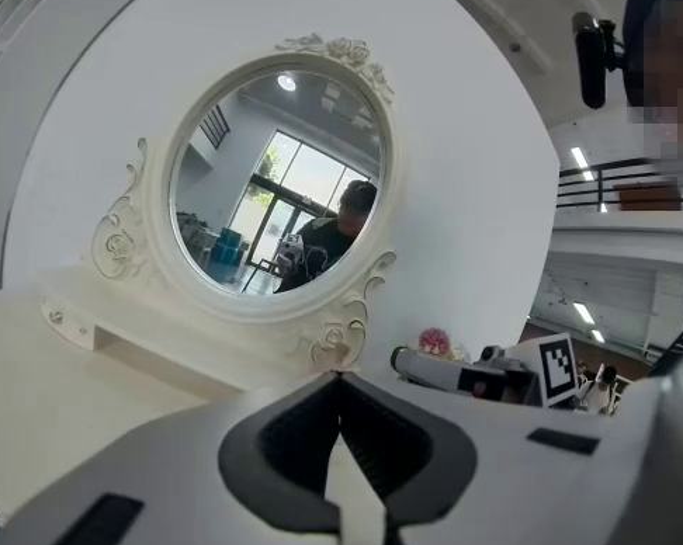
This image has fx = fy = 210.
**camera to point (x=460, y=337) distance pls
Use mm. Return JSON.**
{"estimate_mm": 600}

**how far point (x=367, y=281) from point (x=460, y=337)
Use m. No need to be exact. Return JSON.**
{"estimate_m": 0.39}

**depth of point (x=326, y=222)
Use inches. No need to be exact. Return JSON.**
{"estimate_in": 18}

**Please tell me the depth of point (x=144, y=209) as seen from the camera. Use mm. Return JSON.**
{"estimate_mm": 315}

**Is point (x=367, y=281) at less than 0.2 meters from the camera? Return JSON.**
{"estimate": false}

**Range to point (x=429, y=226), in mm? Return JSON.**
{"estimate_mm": 510}

